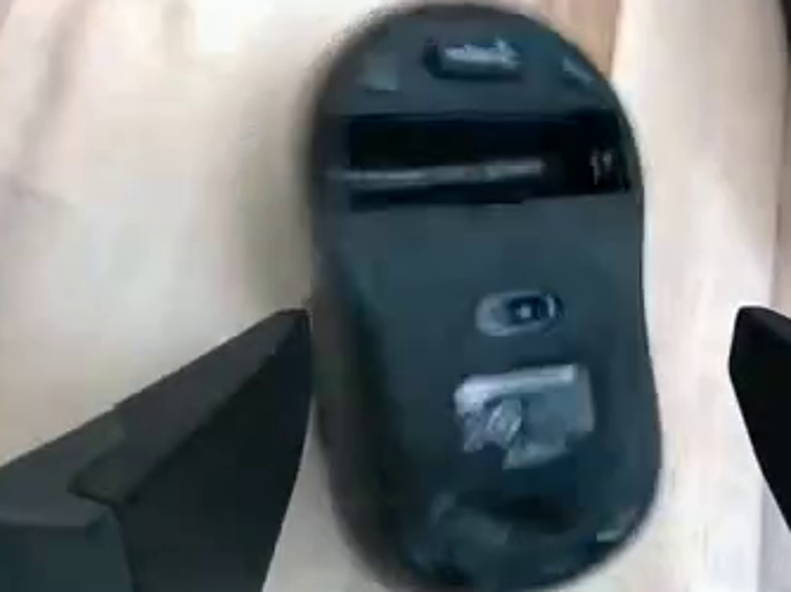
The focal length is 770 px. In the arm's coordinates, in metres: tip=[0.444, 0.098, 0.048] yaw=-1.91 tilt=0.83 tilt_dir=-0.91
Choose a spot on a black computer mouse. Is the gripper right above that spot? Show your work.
Black computer mouse: at (489, 403)
Going straight down, the gripper lands at: (469, 355)
Offset right in the picture ≈ 0.004 m
Offset up in the picture ≈ -0.007 m
Picture right, in the arm's axes = (cos(yaw), sin(yaw)) = (cos(-1.91), sin(-1.91)) = (-0.333, -0.943)
Picture up, in the arm's axes = (-sin(yaw), cos(yaw)) = (0.943, -0.333)
Move = offset right · picture right + offset up · picture up = 0.004 · (-0.333, -0.943) + (-0.007) · (0.943, -0.333) = (-0.008, -0.001) m
Goal = tip + move = (0.444, 0.098) + (-0.008, -0.001) = (0.436, 0.097) m
Length of the move = √((-0.008)² + (-0.001)²) = 0.008 m
Lined up (within 0.02 m)? 0.008 < 0.02, so yes
